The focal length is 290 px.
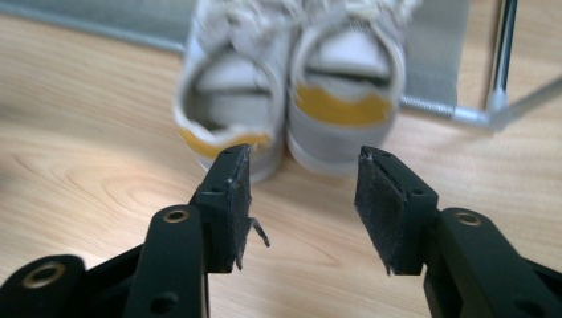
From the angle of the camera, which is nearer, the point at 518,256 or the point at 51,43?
the point at 518,256

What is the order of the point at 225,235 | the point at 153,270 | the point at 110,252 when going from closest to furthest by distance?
the point at 153,270, the point at 225,235, the point at 110,252

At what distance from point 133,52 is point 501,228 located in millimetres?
300

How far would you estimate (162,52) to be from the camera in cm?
23.1

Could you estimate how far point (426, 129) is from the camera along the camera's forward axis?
0.207 metres

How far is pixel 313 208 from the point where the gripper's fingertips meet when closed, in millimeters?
91

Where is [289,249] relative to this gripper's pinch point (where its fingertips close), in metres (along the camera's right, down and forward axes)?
(-0.003, 0.054, 0.079)

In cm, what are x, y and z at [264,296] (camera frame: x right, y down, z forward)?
(-1.0, 8.9, 18.5)

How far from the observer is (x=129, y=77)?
22.8cm

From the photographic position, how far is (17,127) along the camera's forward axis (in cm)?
22.1

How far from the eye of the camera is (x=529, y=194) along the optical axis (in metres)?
0.193

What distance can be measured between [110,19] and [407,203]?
269 millimetres

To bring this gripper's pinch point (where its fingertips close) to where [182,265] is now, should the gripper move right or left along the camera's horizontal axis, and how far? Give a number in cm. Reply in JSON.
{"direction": "left", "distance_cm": 2.8}

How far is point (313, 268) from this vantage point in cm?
18.8

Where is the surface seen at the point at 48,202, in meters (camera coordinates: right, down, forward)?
(-0.168, 0.031, 0.207)

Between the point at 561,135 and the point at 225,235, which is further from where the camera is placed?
the point at 561,135

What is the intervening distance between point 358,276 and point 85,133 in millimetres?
223

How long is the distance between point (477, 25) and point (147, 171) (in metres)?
0.278

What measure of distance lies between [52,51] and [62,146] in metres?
0.085

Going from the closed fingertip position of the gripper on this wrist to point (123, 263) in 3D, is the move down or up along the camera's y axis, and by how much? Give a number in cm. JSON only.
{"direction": "down", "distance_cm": 1.7}

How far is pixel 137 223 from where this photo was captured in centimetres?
20.0

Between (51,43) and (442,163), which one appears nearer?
(442,163)

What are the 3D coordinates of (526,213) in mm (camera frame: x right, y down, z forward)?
(164, 37, 190)

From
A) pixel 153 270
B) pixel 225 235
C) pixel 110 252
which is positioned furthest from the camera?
pixel 110 252

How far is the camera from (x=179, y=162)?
0.689 ft

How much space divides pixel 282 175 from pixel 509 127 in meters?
0.166

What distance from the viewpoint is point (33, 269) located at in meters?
0.056
